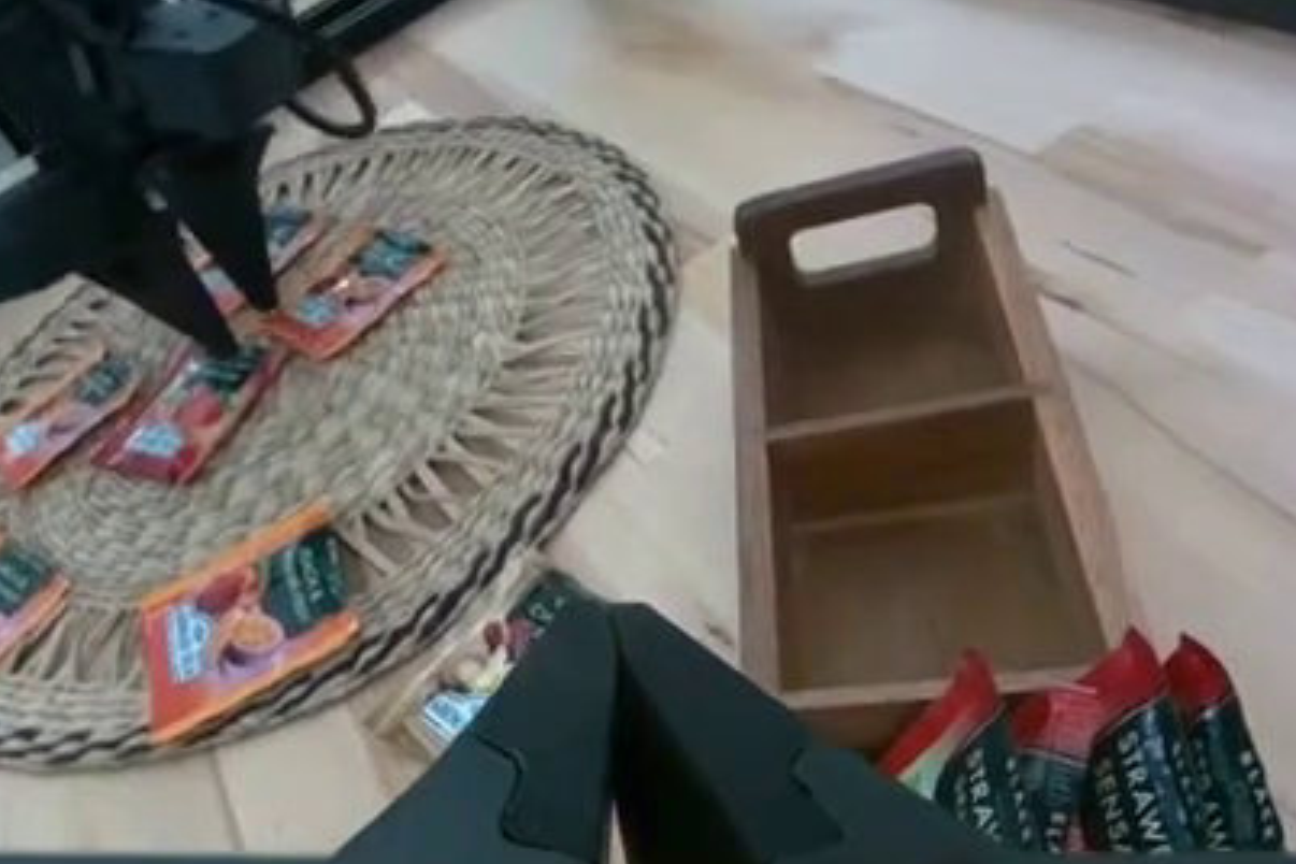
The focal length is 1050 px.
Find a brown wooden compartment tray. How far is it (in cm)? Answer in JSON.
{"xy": [930, 546], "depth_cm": 27.2}
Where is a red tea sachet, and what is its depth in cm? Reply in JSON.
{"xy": [1236, 807], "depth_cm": 15.3}
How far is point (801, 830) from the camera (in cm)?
6.1
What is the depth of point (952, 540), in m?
0.271
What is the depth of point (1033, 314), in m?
0.261
